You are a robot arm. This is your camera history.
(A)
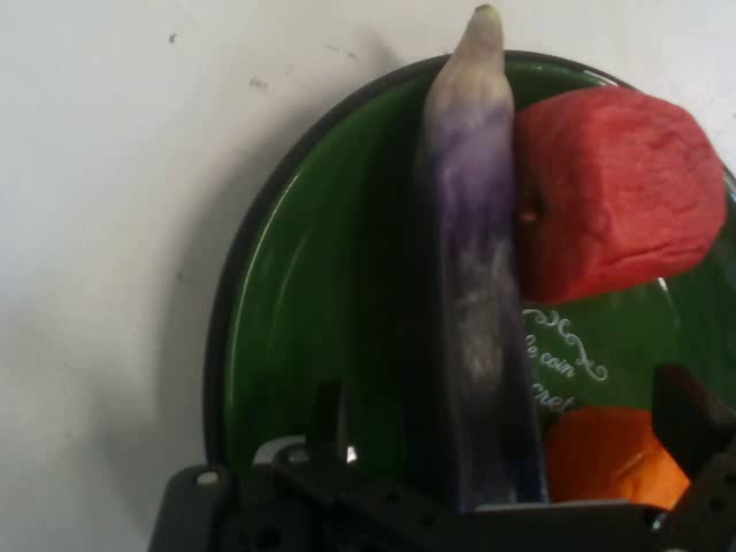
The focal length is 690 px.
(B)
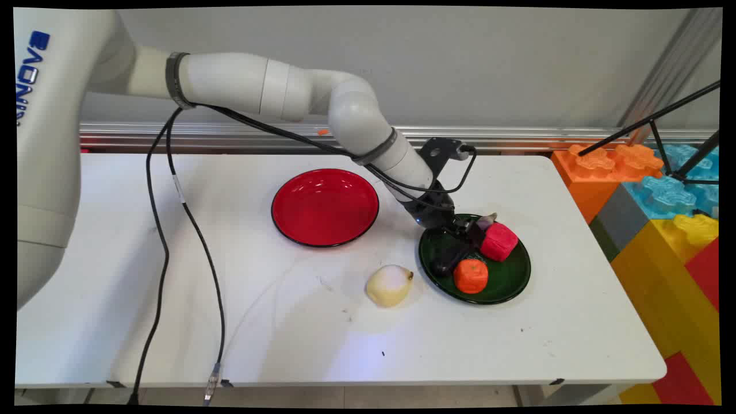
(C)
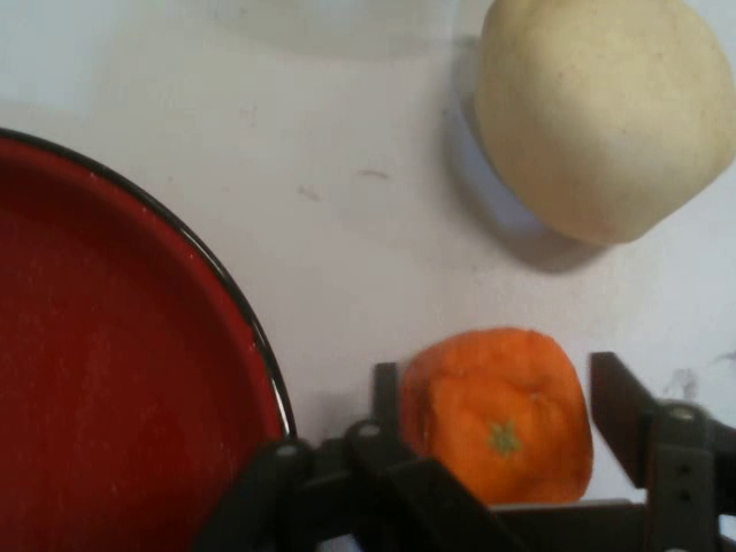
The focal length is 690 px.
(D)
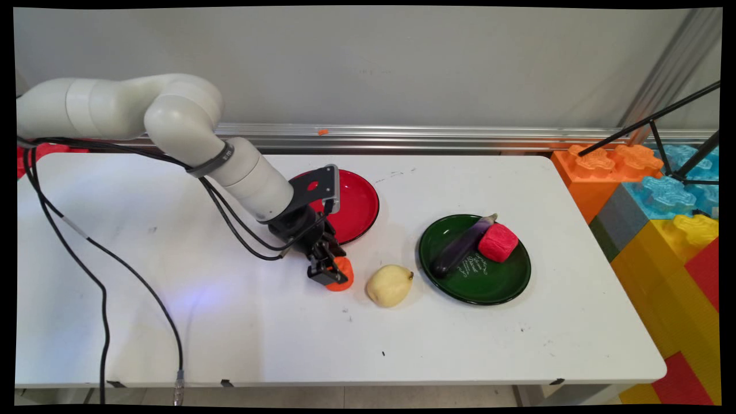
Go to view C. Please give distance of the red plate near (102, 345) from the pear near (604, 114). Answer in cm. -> 17.2 centimeters
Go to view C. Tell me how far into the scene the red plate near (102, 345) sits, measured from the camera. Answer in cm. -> 23.3 centimeters
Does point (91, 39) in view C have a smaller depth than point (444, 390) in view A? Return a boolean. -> false
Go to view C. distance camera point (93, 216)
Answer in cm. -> 21.9 centimeters
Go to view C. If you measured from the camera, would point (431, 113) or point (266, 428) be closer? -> point (266, 428)
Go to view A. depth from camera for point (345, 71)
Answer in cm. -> 24.4 centimeters
